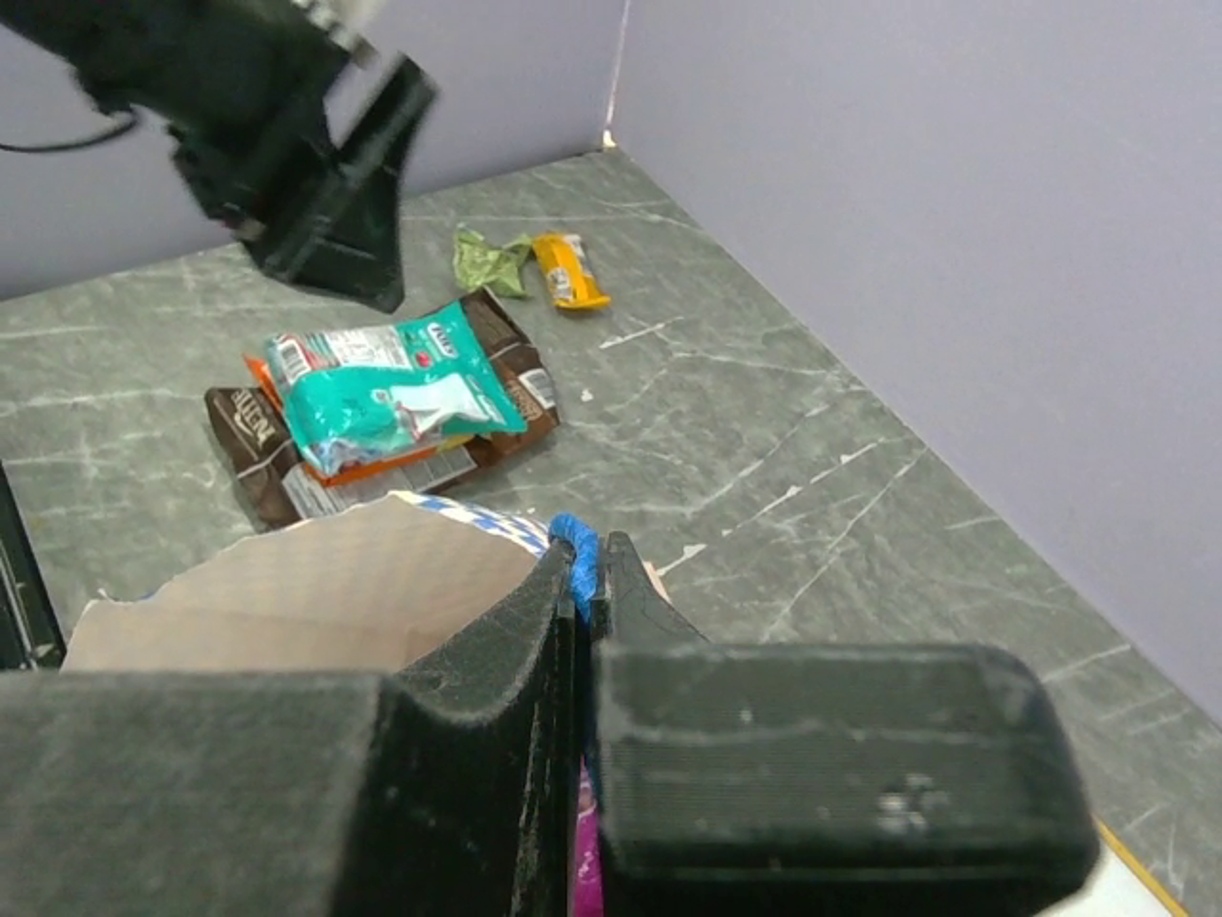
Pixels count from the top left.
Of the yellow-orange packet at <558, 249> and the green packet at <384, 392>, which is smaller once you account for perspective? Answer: the yellow-orange packet
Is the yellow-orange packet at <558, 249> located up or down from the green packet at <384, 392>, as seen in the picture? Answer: up
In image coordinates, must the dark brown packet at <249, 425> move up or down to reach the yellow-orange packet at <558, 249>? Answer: up
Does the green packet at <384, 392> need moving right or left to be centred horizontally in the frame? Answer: right
